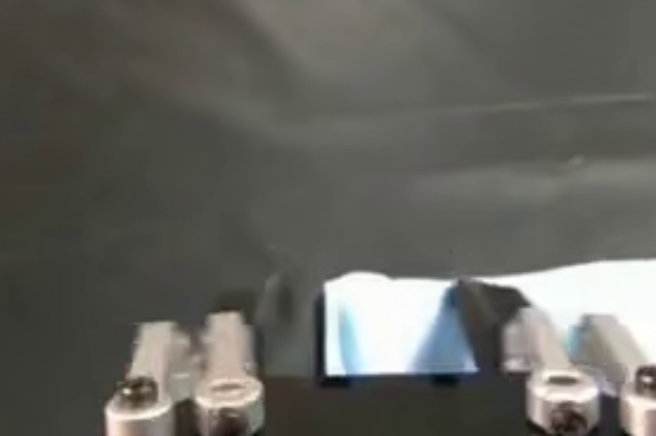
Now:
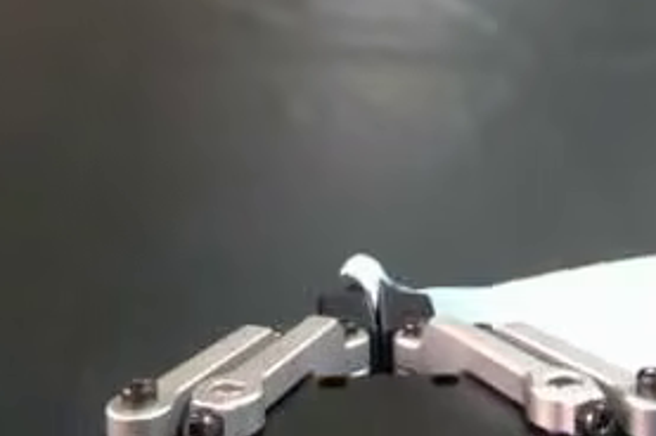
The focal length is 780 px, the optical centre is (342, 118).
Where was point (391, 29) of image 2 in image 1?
[402, 124]
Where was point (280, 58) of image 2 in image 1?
[258, 188]
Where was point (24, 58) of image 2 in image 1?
out of view
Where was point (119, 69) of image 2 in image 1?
[34, 223]
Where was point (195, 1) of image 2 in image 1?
[138, 83]
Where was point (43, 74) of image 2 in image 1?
out of view
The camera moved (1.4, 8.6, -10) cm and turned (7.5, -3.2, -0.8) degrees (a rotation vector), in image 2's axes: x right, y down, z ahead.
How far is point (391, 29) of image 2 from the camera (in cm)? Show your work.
Same point in image 1: (402, 124)
Lens distortion: small
Corrected for the turn = (402, 124) rotated by (-7.5, 3.2, 0.8) degrees = (446, 228)
Parallax in y = 228 - 29 = 199 px
Pixels from centre = 228 - 118 = 110 px
Depth = (focal length * move down - pixels from centre * move ahead) / parallax = (780 * 8.6 - 110 * (-10)) / 199 = (6708 - (-1100)) / 199 = 7808 / 199 = 39.2 cm
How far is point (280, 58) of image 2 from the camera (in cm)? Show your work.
Same point in image 1: (258, 188)
Lens distortion: small
Corrected for the turn = (258, 188) rotated by (-7.5, 3.2, 0.8) degrees = (299, 291)
Parallax in y = 291 - 58 = 233 px
Pixels from centre = 291 - 118 = 173 px
Depth = (focal length * move down - pixels from centre * move ahead) / parallax = (780 * 8.6 - 173 * (-10)) / 233 = (6708 - (-1730)) / 233 = 8438 / 233 = 36.2 cm
